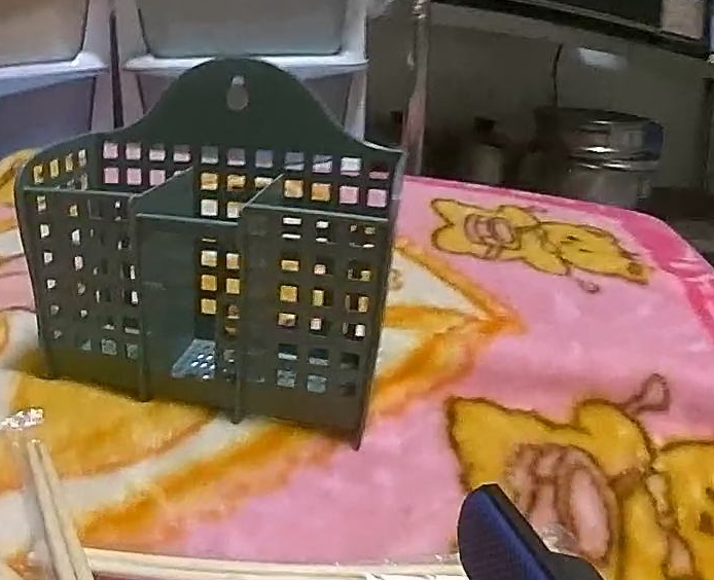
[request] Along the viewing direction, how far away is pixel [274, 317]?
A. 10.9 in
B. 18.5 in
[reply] A
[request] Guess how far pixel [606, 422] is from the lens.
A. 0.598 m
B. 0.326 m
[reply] B
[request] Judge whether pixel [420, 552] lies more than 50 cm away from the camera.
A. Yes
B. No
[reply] B
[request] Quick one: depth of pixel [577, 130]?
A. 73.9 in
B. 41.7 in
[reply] B
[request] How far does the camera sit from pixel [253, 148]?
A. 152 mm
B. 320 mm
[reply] B
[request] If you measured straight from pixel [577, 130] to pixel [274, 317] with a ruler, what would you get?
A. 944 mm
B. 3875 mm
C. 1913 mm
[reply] A
